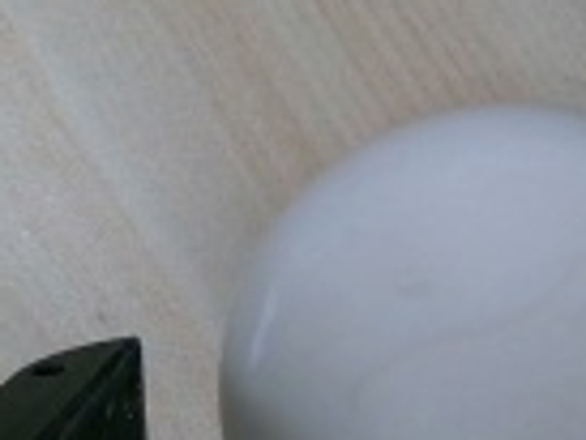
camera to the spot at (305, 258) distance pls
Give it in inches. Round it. approximately 4 in
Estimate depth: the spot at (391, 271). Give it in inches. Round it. approximately 4 in
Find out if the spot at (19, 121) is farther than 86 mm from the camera yes
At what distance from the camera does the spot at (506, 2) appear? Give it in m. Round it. approximately 0.13 m
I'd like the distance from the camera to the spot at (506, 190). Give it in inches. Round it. approximately 4 in
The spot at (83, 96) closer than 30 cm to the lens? yes
